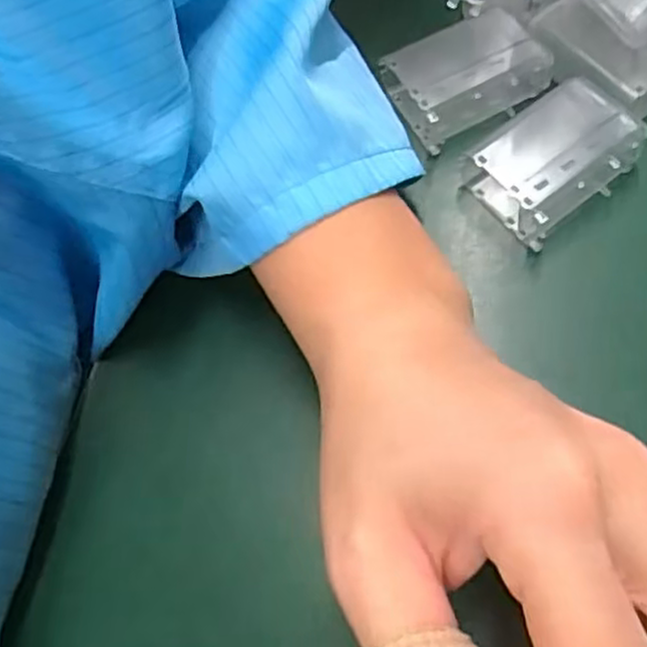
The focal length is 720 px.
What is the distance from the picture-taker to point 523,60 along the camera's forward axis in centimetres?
25.4

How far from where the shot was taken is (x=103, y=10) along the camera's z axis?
7.11 inches

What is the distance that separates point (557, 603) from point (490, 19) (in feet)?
0.736

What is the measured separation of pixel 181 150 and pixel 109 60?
0.098 feet

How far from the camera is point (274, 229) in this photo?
200mm

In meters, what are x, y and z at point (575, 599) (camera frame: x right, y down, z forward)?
(0.042, 0.045, 0.122)

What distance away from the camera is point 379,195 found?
0.687 ft

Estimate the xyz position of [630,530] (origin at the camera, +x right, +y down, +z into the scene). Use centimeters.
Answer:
(5.8, 3.8, 13.5)

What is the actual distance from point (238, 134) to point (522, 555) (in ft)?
0.439

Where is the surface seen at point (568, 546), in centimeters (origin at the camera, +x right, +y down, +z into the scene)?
(4.3, 3.8, 12.5)

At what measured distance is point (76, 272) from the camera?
241 mm

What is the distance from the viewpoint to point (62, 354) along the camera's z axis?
23.8 centimetres

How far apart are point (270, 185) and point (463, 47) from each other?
4.93 inches

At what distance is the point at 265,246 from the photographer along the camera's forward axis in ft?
0.666

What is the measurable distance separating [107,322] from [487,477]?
147 millimetres

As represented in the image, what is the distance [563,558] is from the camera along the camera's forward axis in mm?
125

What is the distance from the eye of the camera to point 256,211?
201 millimetres

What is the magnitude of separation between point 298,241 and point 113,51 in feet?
0.228
